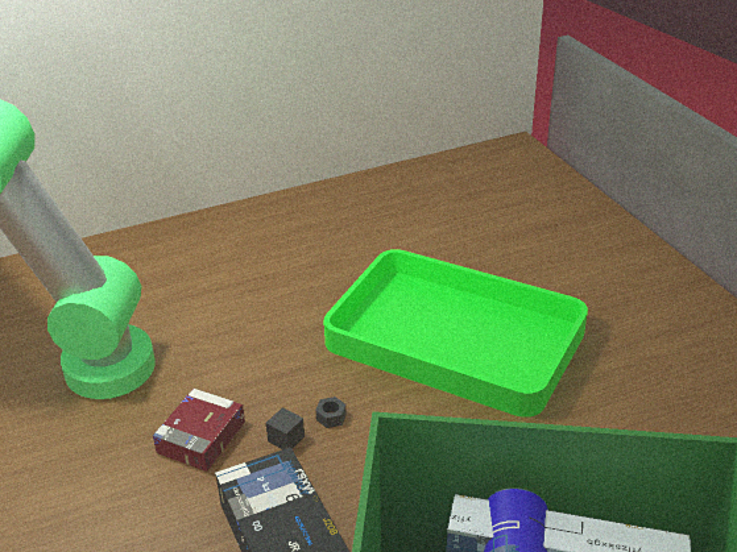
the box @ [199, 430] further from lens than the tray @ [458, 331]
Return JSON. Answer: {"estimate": false}
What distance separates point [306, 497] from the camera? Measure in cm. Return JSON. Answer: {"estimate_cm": 96.4}
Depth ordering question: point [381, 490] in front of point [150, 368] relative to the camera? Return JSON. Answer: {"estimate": true}
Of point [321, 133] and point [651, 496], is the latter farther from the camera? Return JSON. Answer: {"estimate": false}
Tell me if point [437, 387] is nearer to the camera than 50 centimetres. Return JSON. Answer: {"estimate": false}
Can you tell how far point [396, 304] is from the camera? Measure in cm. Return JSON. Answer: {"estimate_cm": 129.8}
